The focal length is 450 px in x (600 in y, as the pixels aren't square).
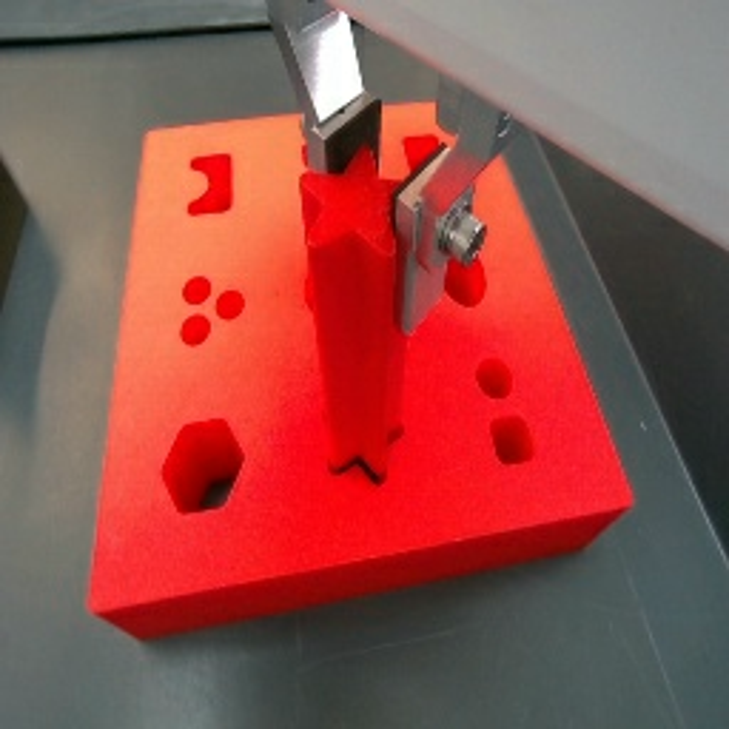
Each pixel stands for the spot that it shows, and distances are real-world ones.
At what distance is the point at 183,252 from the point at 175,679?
161 mm

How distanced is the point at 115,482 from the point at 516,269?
0.21 metres

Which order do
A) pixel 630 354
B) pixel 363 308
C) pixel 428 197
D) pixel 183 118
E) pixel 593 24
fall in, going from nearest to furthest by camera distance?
pixel 593 24 < pixel 428 197 < pixel 363 308 < pixel 630 354 < pixel 183 118

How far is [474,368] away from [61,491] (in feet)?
0.73

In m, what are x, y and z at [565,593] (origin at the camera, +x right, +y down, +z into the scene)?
(0.104, 0.086, 0.220)

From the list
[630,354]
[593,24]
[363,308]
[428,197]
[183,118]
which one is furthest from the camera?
[183,118]

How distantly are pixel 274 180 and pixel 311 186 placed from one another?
150mm

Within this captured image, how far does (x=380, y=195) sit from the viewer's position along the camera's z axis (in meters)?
0.13

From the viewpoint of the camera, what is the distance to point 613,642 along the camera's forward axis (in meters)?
0.21

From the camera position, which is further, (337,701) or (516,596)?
(516,596)

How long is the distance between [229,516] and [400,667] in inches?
3.75

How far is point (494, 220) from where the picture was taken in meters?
0.26

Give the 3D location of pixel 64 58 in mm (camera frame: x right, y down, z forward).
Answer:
(-273, -214, 411)

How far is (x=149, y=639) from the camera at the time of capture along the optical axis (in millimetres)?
206

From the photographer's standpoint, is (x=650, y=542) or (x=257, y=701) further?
(x=650, y=542)

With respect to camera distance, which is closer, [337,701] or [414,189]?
[414,189]

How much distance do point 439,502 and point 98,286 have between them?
9.89 inches

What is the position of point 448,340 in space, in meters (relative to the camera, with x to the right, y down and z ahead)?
(0.046, -0.009, 0.224)

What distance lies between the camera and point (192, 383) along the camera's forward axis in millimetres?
210

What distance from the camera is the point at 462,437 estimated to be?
0.20 m

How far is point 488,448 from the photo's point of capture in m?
0.20

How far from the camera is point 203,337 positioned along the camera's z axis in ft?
0.76

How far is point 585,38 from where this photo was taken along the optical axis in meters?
0.06
